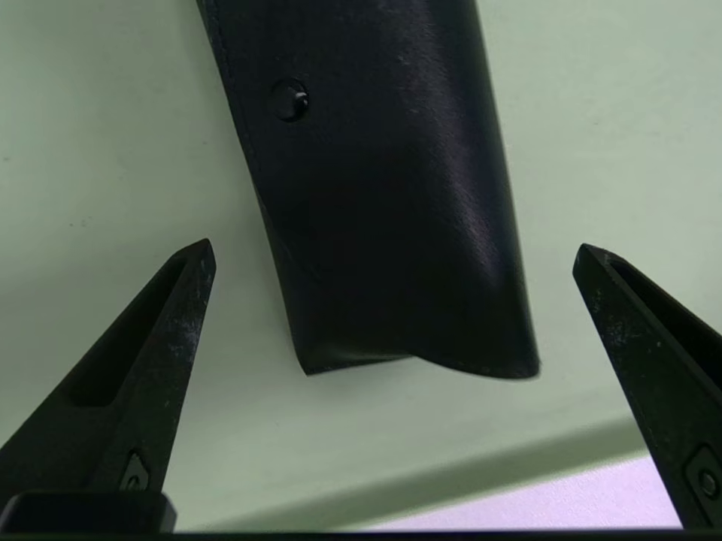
Q1. In this picture, how far from the camera is the point at (456, 352)? Use mm.
A1. 126 mm

Q2. Let me know the depth of the point at (629, 124). Use mm.
A2. 152 mm

Q3. I need to know: is the point at (264, 137) nearer the camera than the point at (442, 398) is?
A3. yep

Q4. How far would I have to move to get from the point at (442, 398) to the point at (456, 352) in a straight line? Use mm.
A4. 49 mm

Q5. Does the point at (498, 367) lie beyond 300 mm of the camera?
A5. nope

Q6. From this vantage point, how far off is the point at (262, 249)? Use mm.
A6. 157 mm

Q7. How far is the point at (56, 44) from where the picture was taken? Use mm.
A7. 143 mm

